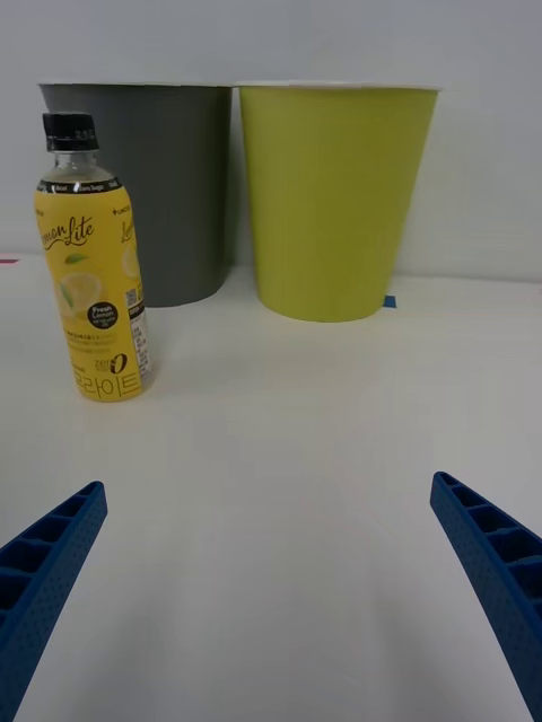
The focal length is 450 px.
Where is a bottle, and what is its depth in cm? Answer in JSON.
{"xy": [96, 271], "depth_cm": 30.0}
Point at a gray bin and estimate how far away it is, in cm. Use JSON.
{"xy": [168, 192], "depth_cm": 45.0}
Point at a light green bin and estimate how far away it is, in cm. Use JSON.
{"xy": [332, 203], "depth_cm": 41.9}
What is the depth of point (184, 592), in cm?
22.2
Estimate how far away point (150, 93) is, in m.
0.39
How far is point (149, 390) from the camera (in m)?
0.37
